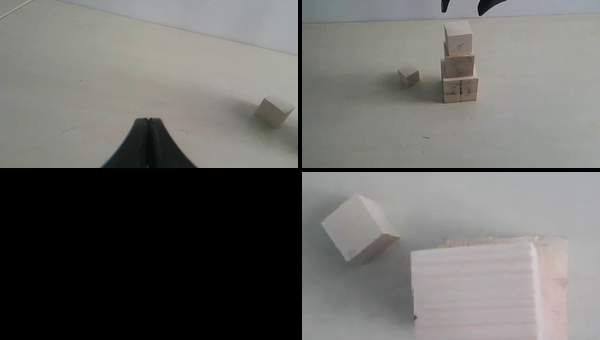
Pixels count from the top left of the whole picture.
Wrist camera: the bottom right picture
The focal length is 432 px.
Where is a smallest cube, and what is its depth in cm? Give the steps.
Position in the image: (360, 227)
Edges: (341, 203), (377, 255)
Size in the image = √((377 − 341)² + (255 − 203)²) = 63 px
Actual size ≈ 5.3 cm
Depth = focal length × actual size / size in the image = 432 × 5.3 / 63 = 36.3 cm
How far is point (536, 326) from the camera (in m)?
0.18
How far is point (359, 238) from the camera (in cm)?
34.9
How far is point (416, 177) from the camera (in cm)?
38.1
